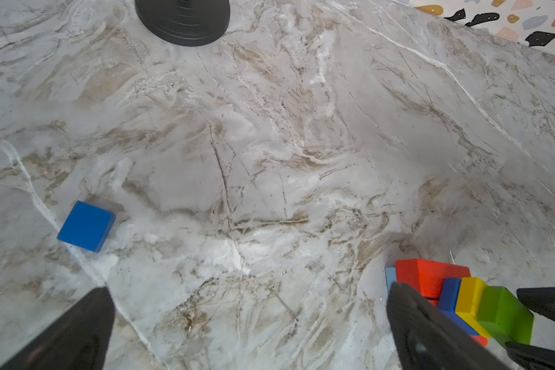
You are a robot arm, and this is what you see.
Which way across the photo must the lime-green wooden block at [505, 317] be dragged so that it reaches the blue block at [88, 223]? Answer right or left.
left
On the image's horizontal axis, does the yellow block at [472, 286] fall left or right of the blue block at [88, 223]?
right
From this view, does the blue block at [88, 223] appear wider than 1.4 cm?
Yes
